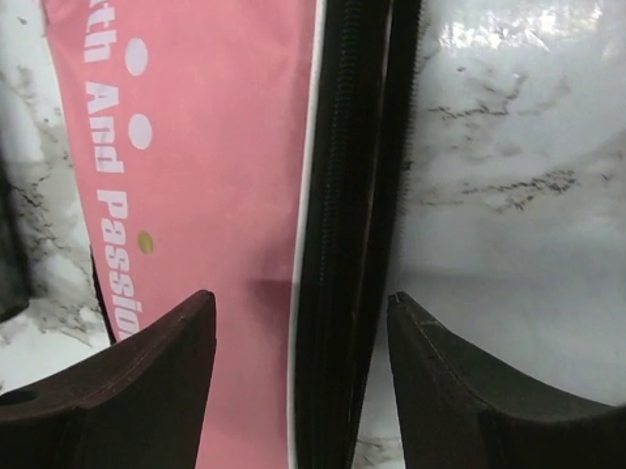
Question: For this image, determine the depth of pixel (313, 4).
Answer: about 132 millimeters

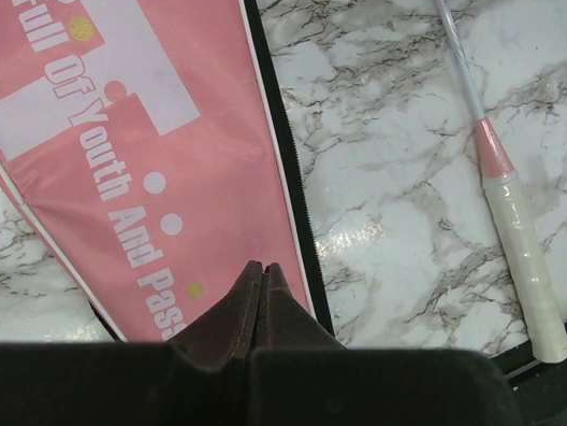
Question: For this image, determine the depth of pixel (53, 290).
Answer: about 245 millimeters

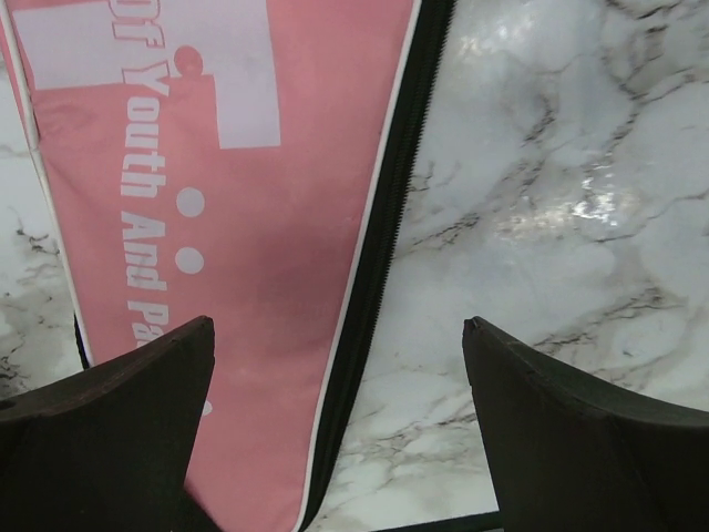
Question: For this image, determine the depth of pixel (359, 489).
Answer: about 247 millimeters

